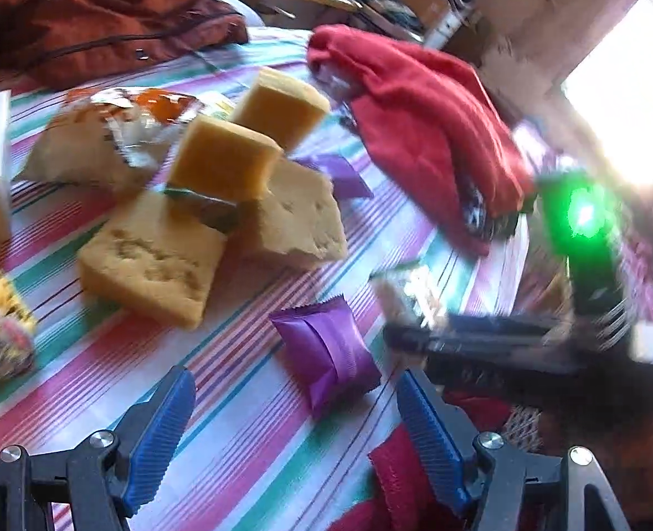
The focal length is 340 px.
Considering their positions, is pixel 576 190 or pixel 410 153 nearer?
pixel 576 190

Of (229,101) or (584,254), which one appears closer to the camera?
(584,254)

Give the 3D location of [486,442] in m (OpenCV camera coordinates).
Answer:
(0.041, 0.044, 0.071)

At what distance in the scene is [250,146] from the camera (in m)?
0.169

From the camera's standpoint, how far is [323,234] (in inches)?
8.19

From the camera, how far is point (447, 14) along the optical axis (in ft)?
5.009

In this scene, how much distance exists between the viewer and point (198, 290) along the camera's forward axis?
0.530 feet

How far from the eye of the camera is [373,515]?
149 mm

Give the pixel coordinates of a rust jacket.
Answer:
(26,18)

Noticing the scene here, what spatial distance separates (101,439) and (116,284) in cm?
9.3

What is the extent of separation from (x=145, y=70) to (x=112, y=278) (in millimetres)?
262

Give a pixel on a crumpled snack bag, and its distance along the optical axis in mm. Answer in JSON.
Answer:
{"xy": [115, 134], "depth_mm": 146}

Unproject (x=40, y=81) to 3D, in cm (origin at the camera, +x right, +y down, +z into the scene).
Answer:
(-25.5, -17.5, 19.4)

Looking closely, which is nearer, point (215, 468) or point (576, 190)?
point (576, 190)

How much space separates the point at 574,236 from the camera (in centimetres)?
11.7

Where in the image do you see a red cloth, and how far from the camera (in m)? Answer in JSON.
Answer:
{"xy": [431, 129], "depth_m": 0.357}

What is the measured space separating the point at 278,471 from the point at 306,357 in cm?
6.5

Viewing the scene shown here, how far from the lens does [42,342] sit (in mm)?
124

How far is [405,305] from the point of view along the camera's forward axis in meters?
0.220

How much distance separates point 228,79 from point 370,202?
20.8 cm
